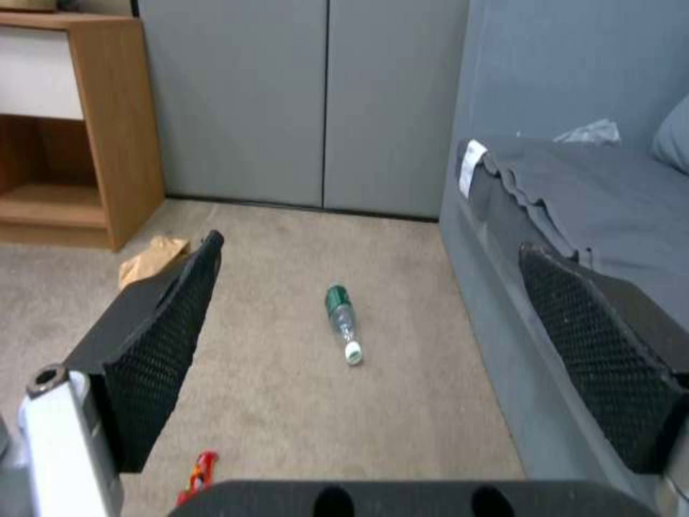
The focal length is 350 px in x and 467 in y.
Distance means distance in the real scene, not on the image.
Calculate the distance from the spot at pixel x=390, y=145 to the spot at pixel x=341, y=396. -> approximately 69.9 cm
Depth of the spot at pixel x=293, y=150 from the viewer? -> approximately 116.4 cm
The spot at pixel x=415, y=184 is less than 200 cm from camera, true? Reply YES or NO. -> YES
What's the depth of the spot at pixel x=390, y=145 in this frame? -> approximately 114.2 cm
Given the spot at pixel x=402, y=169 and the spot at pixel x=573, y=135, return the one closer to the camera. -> the spot at pixel x=573, y=135
